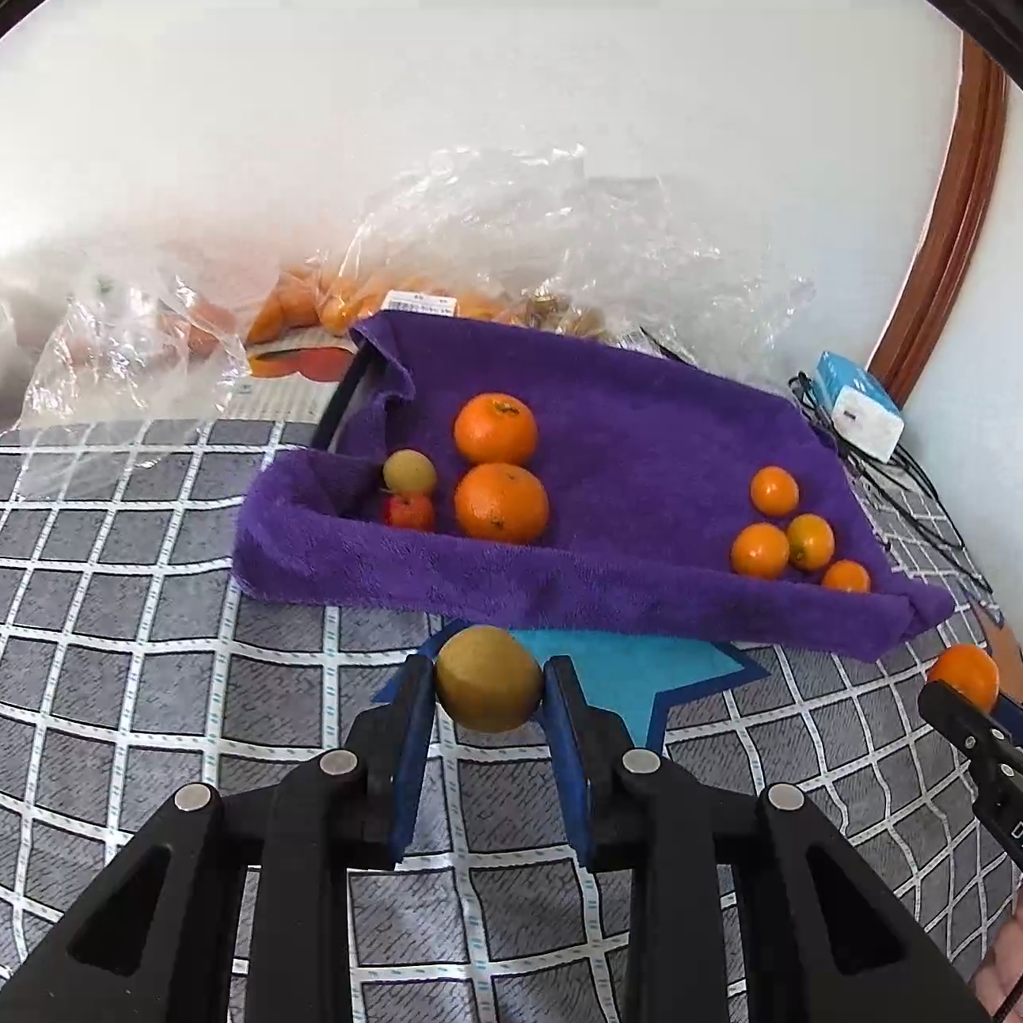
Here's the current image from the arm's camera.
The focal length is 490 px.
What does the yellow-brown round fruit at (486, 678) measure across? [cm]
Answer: approx. 2.7 centimeters
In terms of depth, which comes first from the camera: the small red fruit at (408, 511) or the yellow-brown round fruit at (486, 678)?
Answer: the yellow-brown round fruit
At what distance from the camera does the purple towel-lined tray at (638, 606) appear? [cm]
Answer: approx. 19.3 centimeters
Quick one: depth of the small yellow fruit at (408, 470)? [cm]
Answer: approx. 21.8 centimeters
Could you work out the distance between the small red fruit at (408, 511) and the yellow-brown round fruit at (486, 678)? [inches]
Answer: approx. 4.3 inches
